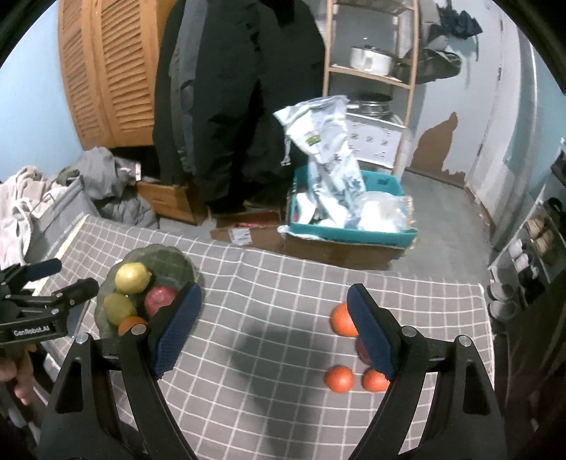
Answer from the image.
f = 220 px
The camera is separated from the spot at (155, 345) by 6 cm.
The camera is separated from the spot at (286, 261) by 41 cm.
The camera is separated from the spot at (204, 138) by 51 cm.
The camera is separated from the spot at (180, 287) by 40 cm.
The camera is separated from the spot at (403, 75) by 55 cm.
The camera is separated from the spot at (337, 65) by 55 cm.
